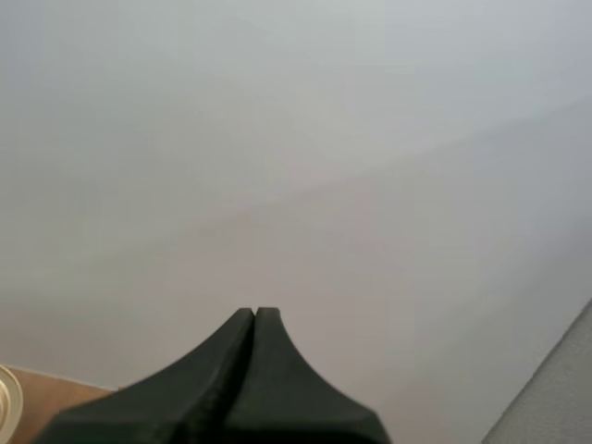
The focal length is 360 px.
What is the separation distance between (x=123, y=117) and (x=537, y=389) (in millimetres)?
578

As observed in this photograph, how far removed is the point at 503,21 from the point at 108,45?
34.1cm

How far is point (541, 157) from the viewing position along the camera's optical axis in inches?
13.79

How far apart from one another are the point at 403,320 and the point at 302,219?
0.182 m

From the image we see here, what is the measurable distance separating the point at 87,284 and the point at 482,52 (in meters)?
0.479

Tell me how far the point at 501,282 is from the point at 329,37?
325 millimetres

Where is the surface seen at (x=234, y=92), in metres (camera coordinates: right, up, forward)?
(-0.058, 0.122, 0.327)

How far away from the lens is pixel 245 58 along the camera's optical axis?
315 millimetres

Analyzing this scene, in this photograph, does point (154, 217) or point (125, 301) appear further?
point (125, 301)

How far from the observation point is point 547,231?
38.2 cm

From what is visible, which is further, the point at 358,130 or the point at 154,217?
the point at 154,217

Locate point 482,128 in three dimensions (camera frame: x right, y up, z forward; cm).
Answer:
(17.6, 9.3, 34.0)

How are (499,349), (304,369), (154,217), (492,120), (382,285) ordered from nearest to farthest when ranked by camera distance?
(304,369) → (492,120) → (154,217) → (382,285) → (499,349)

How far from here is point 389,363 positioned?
0.464 metres

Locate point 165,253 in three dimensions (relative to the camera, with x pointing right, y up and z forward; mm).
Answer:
(-149, -32, 401)

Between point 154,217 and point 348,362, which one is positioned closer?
point 154,217

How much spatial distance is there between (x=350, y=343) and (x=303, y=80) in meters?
0.314

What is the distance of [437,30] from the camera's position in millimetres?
306

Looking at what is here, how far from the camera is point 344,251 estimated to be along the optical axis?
1.304ft

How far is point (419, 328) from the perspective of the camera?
440 mm

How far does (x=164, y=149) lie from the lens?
0.352 meters

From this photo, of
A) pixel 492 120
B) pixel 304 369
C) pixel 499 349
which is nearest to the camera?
pixel 304 369

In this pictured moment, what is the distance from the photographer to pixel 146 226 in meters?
0.387
